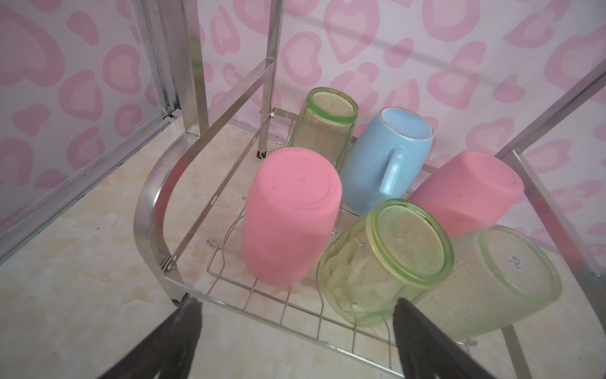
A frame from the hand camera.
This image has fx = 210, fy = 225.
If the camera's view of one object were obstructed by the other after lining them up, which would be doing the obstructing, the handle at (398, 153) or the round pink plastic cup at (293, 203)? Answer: the round pink plastic cup
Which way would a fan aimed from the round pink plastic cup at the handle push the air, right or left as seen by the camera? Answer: right
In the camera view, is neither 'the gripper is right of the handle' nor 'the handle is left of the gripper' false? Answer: no
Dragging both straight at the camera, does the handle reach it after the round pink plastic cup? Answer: yes
